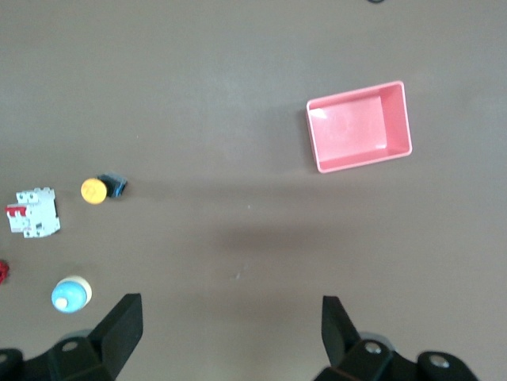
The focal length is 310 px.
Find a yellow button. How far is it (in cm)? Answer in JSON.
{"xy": [93, 190], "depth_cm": 47.1}
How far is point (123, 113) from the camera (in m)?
0.525
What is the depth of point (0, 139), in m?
0.535
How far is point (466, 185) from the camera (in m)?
0.537
